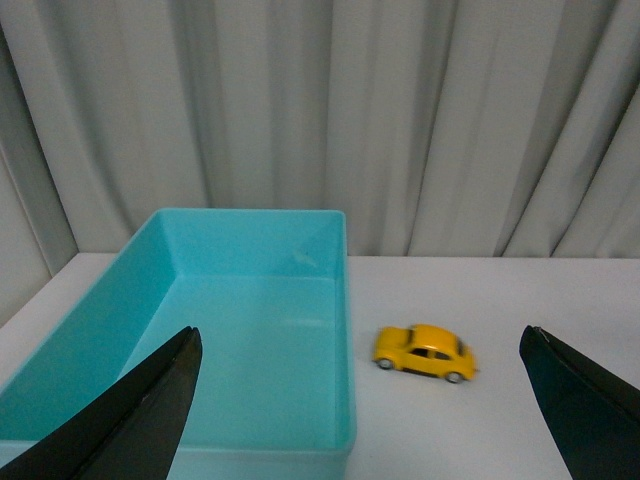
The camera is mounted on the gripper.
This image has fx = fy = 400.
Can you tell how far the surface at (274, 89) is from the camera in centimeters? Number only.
46.6

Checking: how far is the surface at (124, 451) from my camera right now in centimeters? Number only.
6.8

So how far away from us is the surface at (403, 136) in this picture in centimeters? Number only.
49.8

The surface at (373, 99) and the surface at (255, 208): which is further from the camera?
surface at (255, 208)

